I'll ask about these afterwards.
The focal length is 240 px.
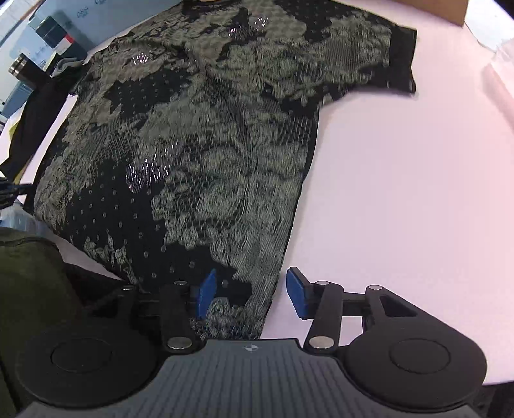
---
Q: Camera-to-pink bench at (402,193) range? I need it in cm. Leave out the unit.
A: 17.0
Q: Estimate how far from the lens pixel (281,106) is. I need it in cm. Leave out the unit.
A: 21.8
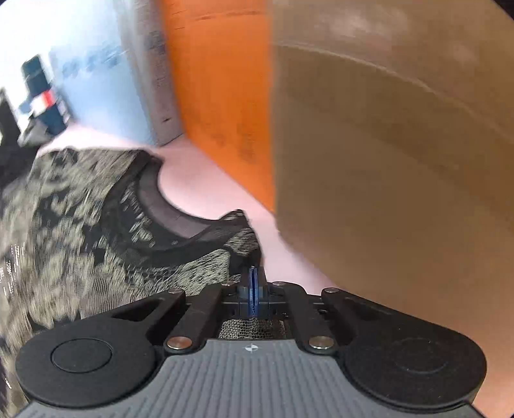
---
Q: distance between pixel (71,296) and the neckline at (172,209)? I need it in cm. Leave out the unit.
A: 11.4
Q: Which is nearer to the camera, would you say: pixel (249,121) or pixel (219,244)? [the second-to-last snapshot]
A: pixel (219,244)
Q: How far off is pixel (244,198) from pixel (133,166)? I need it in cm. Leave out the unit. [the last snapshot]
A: 13.8
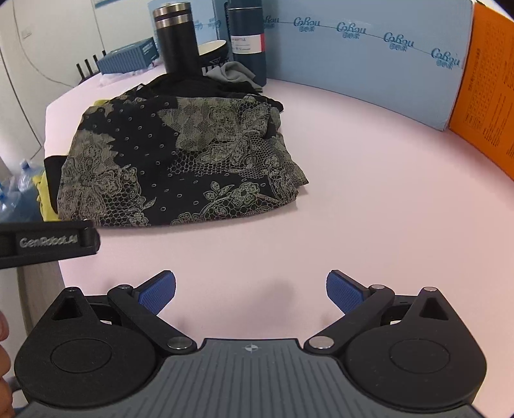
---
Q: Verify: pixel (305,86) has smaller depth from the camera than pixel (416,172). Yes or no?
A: No
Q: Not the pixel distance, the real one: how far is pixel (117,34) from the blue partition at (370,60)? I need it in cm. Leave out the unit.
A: 215.3
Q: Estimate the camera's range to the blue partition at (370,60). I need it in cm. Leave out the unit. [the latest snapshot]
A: 33.3
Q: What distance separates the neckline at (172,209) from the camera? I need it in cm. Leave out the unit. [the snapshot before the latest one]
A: 19.3
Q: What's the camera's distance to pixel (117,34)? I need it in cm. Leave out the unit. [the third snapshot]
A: 137.3
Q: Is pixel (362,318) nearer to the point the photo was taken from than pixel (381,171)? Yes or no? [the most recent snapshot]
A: Yes
